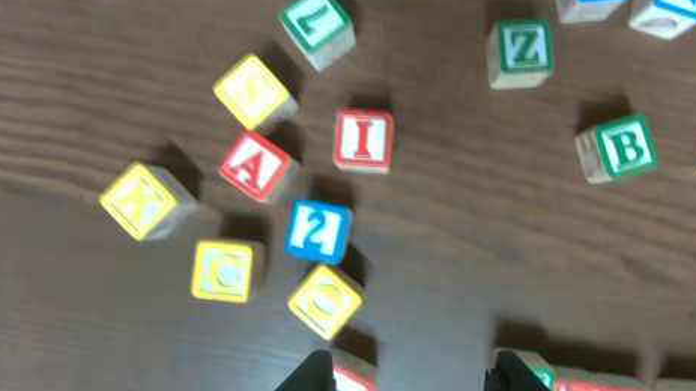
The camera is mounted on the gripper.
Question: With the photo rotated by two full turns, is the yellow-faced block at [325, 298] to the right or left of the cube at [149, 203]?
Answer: right

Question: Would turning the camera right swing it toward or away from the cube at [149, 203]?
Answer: away from

